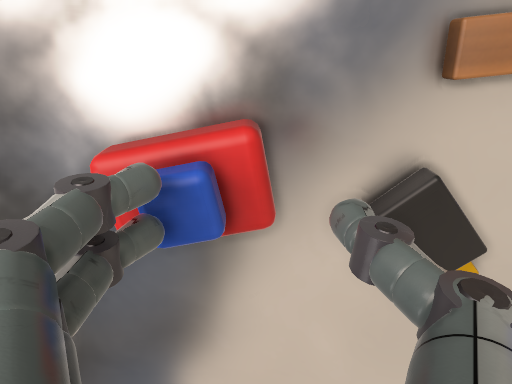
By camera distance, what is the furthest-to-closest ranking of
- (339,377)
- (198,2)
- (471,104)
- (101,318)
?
1. (339,377)
2. (101,318)
3. (471,104)
4. (198,2)

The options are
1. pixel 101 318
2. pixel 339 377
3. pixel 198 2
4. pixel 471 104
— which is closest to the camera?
pixel 198 2

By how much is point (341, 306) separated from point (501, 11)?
0.667 ft

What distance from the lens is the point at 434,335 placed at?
67mm

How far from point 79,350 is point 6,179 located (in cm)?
15.1

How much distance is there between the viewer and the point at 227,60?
15.8 cm

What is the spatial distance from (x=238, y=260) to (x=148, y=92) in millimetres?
121

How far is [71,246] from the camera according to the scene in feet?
0.265

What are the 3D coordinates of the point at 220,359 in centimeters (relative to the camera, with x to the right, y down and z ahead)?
(-3.0, 14.1, 25.5)

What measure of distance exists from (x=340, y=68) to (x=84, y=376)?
312 millimetres

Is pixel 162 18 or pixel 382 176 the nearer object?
pixel 162 18

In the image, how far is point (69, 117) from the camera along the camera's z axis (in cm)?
16.8

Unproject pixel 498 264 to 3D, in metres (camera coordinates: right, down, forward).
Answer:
(0.174, 0.052, 0.218)

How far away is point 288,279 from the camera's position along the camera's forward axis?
0.722 feet

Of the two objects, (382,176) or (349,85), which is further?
(382,176)

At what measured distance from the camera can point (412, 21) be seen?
0.498 ft

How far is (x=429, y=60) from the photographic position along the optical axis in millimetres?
160

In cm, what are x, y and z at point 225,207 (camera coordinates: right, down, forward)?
(-1.6, 0.8, 16.0)

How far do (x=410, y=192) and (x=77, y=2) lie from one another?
199 mm

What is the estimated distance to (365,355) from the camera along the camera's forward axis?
0.257 meters

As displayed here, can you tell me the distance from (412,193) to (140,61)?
0.542ft

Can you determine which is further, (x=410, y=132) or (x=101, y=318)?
(x=101, y=318)

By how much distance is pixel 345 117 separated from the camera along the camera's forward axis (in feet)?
0.562
